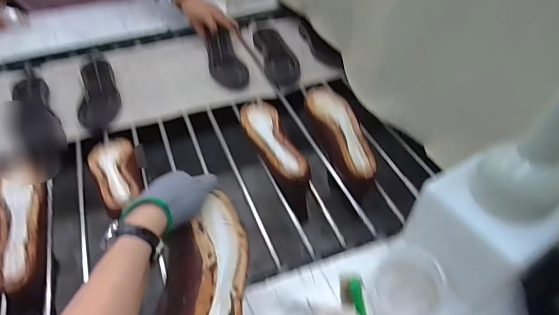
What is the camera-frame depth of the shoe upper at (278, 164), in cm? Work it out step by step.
Edges: (241, 106), (307, 216)
Actual size parallel to the image plane ≈ 25.7 cm
Size in pixels = √((307 − 241)² + (216 − 106)²) = 128 px
Focal length ≈ 370 px
Distance from the camera = focal length × actual size ÷ size in pixels = 370 × 25.7 ÷ 128 = 74.3 cm
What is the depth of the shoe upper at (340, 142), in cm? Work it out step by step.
Edges: (313, 87), (365, 192)
Actual size parallel to the image plane ≈ 23.6 cm
Size in pixels = √((365 − 313)² + (192 − 87)²) = 117 px
Distance from the camera = focal length × actual size ÷ size in pixels = 370 × 23.6 ÷ 117 = 74.6 cm
